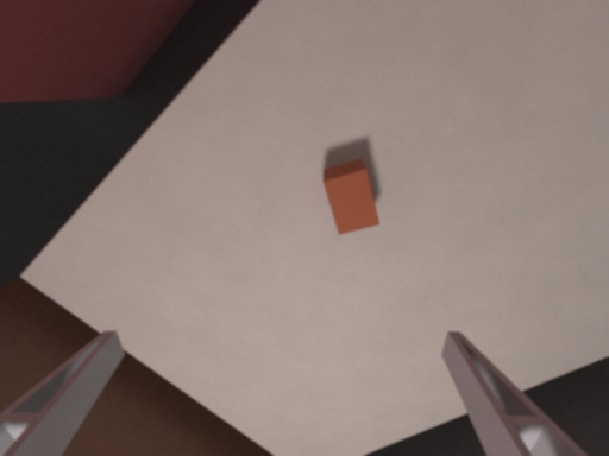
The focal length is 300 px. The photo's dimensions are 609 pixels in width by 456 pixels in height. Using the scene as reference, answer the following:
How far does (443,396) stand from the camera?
0.50 m

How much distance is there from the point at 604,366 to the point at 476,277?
12.39 inches

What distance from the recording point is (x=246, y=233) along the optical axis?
39.1 centimetres

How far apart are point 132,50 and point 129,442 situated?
35.55 inches

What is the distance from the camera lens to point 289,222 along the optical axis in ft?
1.25

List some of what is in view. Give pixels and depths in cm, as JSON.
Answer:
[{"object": "box", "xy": [350, 196], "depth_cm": 31.2}]

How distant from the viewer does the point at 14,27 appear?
1.634ft

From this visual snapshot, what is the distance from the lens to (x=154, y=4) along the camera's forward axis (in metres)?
0.72

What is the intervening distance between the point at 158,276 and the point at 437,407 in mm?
507

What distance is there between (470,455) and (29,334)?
750 millimetres

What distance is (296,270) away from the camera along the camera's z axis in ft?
1.35

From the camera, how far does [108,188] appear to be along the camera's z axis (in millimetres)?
375

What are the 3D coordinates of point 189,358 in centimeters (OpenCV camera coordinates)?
(-19.1, 21.6, 49.7)

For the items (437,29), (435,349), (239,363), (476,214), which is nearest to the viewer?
(437,29)

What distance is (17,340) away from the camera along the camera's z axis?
0.44m

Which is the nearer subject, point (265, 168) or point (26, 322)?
point (265, 168)

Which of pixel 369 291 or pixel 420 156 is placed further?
pixel 369 291

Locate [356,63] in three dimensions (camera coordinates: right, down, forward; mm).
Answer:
(52, -166, 301)
